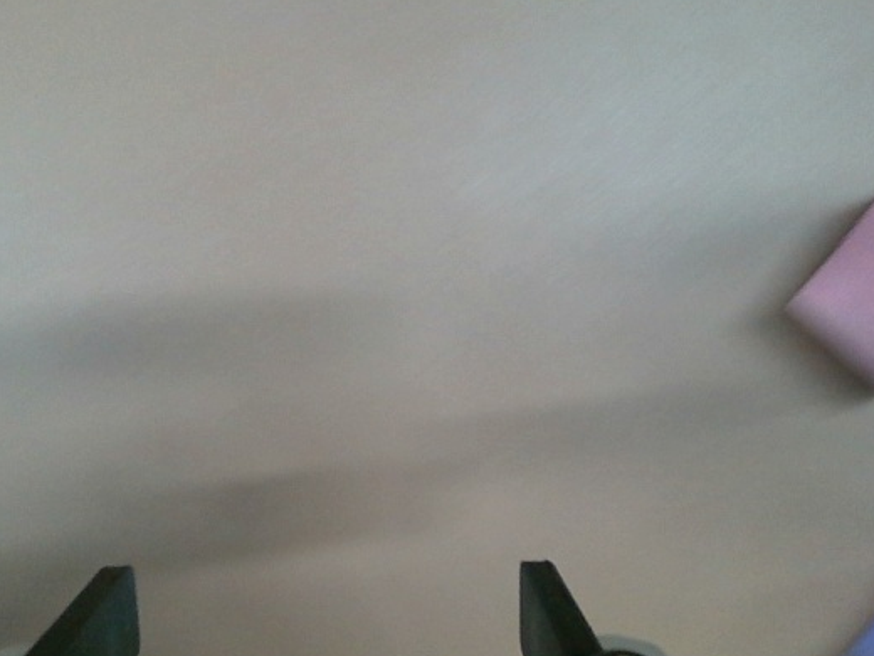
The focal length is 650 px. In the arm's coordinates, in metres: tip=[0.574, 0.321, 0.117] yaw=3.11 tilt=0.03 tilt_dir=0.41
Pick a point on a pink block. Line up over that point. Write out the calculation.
Pink block: pixel (852, 305)
Going straight down, the gripper lands at: (353, 436)
Error right in the image ≈ 0.198 m
Error up in the image ≈ 0.056 m
Image right, in the arm's axes = (cos(yaw), sin(yaw)) = (cos(3.11), sin(3.11)) = (-1.000, 0.032)
Image up, in the arm's axes = (-sin(yaw), cos(yaw)) = (-0.032, -1.000)
Move = error right * image right + error up * image up = 0.198 * (-1.000, 0.032) + 0.056 * (-0.032, -1.000) = (-0.200, -0.050) m
Goal = tip + move = (0.574, 0.321) + (-0.200, -0.050) = (0.374, 0.271) m
Length of the move = sqrt((-0.200)^2 + (-0.050)^2) = 0.206 m
Lined up before the move (within 0.02 m)? 0.206 >= 0.02, so no
